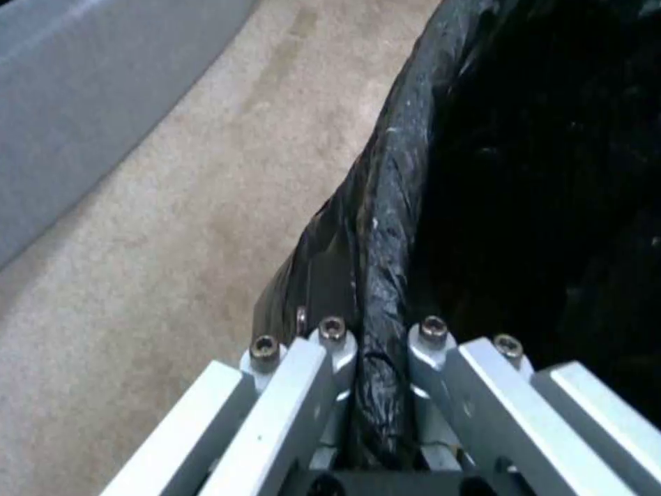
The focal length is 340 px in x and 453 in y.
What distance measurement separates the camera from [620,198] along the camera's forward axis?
18.4 centimetres

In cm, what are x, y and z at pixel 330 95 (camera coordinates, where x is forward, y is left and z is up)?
(62.3, -0.1, 20.9)

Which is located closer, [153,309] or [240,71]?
[153,309]

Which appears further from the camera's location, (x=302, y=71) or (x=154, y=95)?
(x=302, y=71)

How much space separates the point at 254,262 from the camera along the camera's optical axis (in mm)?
463

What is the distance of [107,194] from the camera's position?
0.482 meters

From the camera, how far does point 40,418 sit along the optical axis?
1.168 feet

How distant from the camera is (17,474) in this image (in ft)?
1.097

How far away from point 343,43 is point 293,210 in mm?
340

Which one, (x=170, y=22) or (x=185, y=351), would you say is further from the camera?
(x=170, y=22)

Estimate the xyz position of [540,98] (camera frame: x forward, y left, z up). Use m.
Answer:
(0.174, -0.108, 0.058)

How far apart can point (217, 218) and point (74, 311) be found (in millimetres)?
190

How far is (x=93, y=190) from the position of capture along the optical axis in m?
0.482

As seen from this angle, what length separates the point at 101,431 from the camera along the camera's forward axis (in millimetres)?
358

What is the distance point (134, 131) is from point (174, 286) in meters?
0.203

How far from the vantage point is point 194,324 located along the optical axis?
0.418m

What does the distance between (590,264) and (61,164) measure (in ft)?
1.814
